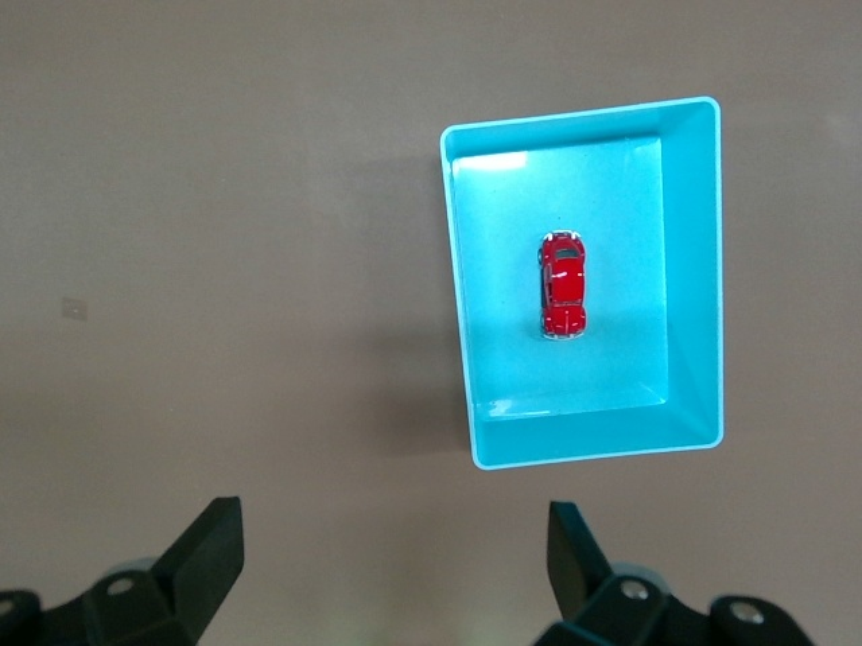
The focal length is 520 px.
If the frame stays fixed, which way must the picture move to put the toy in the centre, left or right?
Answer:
Left.
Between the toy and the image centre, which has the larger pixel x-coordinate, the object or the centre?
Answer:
The object.
